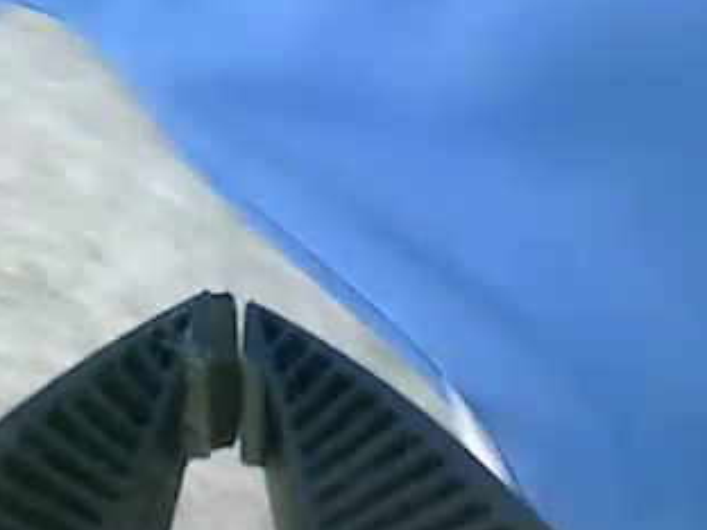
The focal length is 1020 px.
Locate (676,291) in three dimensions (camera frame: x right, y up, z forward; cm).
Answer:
(7.0, -0.5, 22.9)

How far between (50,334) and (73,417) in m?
0.13

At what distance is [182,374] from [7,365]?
0.431 ft

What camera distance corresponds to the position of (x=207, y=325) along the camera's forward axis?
0.412 ft

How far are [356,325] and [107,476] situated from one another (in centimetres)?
13.4

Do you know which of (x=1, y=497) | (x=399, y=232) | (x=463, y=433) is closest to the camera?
(x=1, y=497)

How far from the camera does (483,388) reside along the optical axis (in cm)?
24.1

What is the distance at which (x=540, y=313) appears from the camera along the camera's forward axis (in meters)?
0.23

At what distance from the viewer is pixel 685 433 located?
0.25 metres

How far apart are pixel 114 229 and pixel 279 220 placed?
36 mm

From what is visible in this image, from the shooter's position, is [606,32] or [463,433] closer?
[606,32]

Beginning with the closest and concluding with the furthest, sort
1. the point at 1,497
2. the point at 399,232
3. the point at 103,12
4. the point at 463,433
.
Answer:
the point at 1,497, the point at 103,12, the point at 399,232, the point at 463,433

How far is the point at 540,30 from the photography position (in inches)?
7.79

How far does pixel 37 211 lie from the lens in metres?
0.21

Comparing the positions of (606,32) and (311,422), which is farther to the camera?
(606,32)

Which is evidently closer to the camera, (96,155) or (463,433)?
(96,155)

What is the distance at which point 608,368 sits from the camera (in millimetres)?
239

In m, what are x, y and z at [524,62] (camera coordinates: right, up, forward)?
(0.034, 0.040, 0.201)

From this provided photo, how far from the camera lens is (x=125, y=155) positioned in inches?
8.21

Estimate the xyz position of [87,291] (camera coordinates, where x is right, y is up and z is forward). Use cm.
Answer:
(-5.9, -0.6, 22.5)

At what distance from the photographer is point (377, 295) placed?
0.747ft

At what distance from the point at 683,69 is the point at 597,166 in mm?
26
